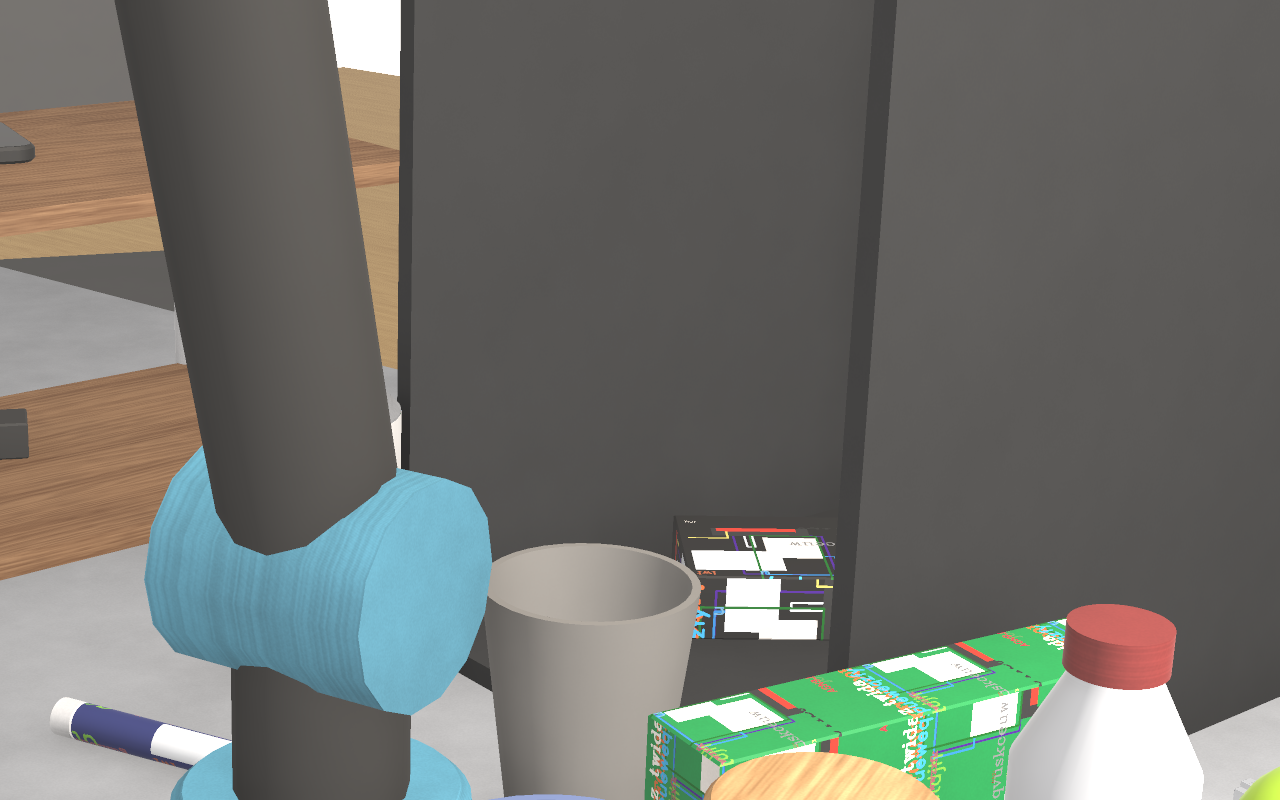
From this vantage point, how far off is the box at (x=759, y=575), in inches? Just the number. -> 36.1
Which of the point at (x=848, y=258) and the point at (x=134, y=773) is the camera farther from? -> point at (x=848, y=258)
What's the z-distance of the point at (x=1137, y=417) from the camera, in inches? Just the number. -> 31.4
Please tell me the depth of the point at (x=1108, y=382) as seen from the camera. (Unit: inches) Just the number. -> 30.7
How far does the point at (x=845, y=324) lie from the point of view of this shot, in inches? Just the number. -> 41.6
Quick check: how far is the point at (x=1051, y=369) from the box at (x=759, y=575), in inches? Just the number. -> 8.0
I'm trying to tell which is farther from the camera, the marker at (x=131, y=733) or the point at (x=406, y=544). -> marker at (x=131, y=733)
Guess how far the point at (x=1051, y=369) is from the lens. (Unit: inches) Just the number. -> 29.8
